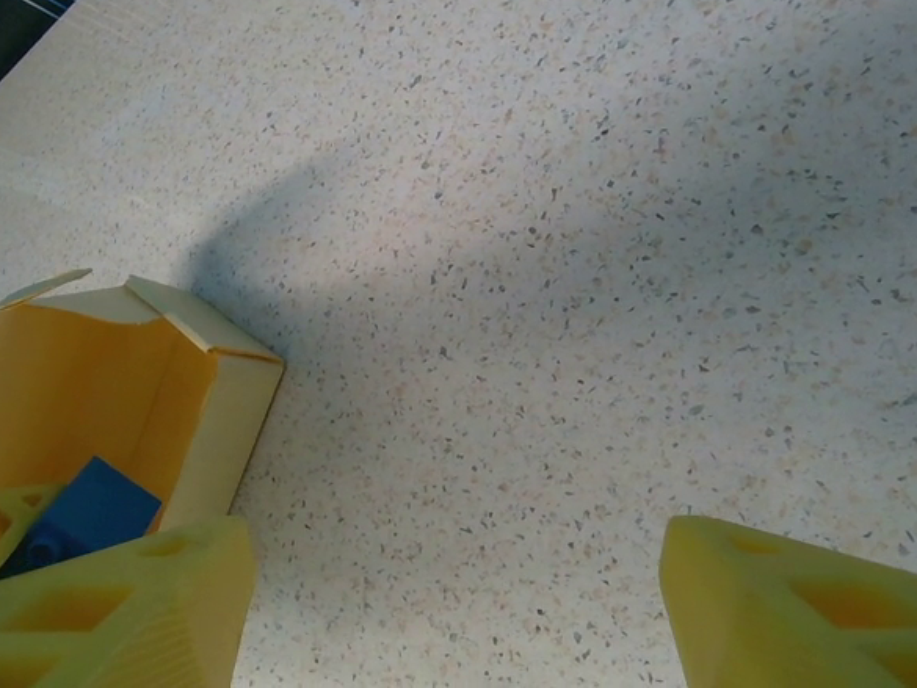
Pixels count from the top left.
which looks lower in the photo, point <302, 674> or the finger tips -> Point <302, 674>.
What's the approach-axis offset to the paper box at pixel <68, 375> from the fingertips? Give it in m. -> ~0.168 m.
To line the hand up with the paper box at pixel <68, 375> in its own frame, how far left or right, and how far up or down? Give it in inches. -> Left: 6.9 in, down: 2.9 in.
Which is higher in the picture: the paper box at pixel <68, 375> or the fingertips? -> The paper box at pixel <68, 375>.
